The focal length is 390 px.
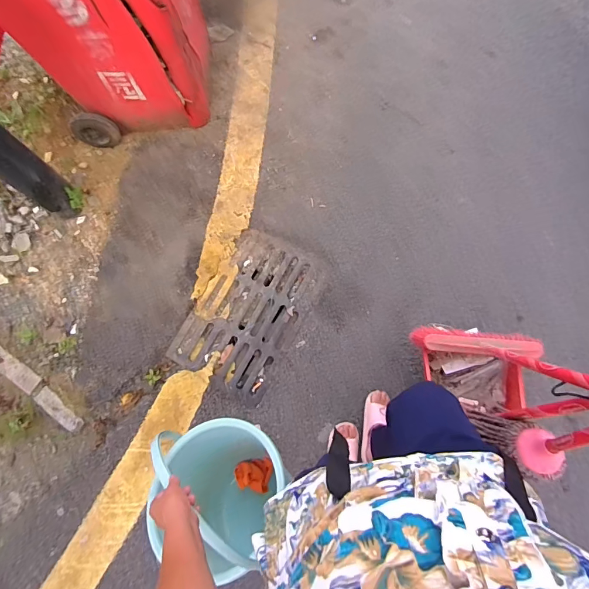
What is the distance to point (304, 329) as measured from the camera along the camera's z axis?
4.759 feet

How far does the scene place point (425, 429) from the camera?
70.8 centimetres

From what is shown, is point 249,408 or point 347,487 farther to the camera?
point 249,408

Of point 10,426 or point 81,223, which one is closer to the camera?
point 10,426

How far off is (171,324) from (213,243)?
1.153ft

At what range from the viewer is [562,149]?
1.570 m

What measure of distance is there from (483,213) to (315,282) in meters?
0.696

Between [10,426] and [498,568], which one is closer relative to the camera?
[498,568]

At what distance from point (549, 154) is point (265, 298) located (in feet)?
4.156

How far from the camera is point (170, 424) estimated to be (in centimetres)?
135.2

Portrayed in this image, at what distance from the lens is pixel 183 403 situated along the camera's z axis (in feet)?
4.535

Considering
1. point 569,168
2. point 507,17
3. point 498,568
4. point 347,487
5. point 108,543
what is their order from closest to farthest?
point 498,568, point 347,487, point 108,543, point 569,168, point 507,17

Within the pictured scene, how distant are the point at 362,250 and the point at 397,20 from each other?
3.688 feet

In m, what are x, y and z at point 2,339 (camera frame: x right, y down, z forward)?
(-1.069, 0.166, 1.428)

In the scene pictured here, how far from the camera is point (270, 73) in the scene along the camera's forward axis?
168.7 centimetres

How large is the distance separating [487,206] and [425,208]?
9.57 inches

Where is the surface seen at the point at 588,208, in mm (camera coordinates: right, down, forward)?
(1141, -335, 1516)

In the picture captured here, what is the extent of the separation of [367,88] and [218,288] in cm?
105.6

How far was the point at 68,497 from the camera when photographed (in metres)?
1.331

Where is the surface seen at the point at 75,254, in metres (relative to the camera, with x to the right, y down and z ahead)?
(-0.852, -0.156, 1.523)

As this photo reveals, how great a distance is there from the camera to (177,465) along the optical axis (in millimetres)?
952

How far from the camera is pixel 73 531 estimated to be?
128.8 cm

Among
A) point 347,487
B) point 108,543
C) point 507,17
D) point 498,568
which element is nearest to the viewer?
point 498,568
